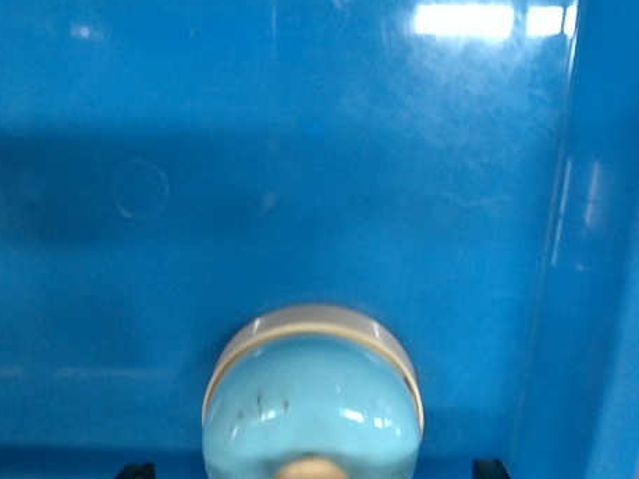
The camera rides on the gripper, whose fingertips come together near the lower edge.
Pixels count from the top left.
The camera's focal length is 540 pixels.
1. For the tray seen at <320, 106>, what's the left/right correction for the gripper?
Right 3 mm
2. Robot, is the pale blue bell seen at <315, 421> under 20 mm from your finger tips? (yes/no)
No
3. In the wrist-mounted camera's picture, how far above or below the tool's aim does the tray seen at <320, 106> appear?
Up 106 mm
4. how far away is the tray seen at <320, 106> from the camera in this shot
About 141 mm
